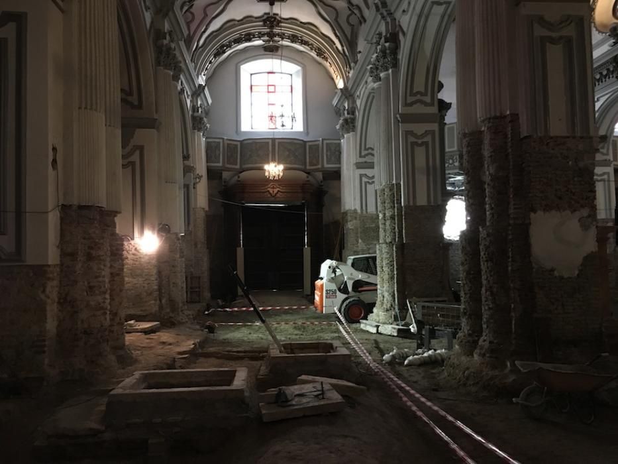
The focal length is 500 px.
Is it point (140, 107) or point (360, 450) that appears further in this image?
point (140, 107)

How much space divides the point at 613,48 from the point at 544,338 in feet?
36.6

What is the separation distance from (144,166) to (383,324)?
21.4 feet

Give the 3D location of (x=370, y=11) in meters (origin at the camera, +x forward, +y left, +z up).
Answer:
(13.47, -1.67, 5.97)

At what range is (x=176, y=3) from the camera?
1245 centimetres

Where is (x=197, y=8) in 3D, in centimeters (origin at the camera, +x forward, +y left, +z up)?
(1546, 348, 694)

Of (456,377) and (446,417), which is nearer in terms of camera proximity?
(446,417)

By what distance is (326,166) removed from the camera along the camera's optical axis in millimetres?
20172

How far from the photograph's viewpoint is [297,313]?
15.1 m

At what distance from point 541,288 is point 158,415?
16.2 feet

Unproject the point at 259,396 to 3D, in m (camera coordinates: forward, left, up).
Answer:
(5.30, 0.52, -1.75)

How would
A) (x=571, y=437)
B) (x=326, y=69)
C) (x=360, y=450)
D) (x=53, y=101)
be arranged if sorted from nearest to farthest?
(x=360, y=450)
(x=571, y=437)
(x=53, y=101)
(x=326, y=69)

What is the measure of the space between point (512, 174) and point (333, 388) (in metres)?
3.69

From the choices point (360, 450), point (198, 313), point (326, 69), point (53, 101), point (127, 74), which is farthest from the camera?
point (326, 69)

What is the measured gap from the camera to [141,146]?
36.1ft

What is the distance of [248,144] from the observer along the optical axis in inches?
784

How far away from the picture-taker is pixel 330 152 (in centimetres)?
2022

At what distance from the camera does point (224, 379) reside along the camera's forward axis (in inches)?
233

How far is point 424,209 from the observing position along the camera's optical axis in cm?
1182

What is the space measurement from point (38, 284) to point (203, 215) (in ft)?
39.9

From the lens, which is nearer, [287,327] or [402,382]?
[402,382]

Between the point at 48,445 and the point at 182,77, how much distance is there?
12609 mm

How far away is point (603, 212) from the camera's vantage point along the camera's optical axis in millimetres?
16938
